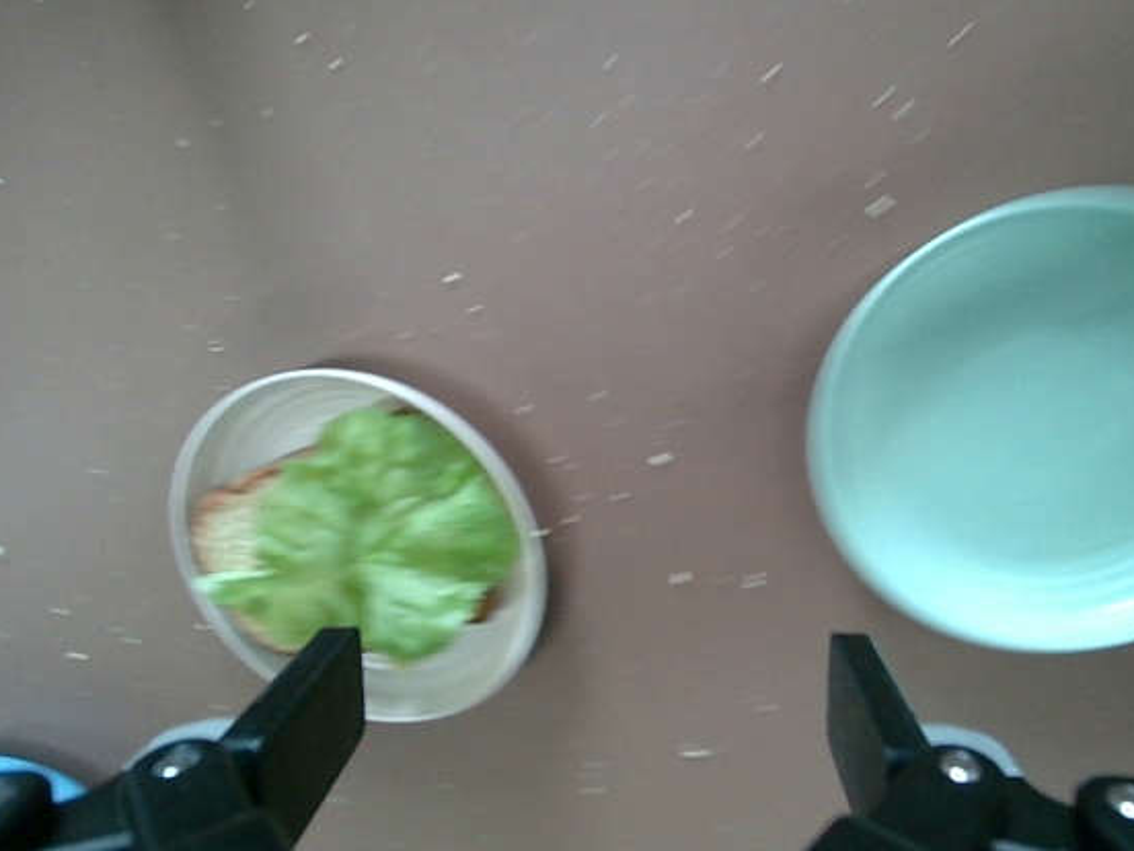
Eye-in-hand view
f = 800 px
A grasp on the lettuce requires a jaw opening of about 0.12 m.
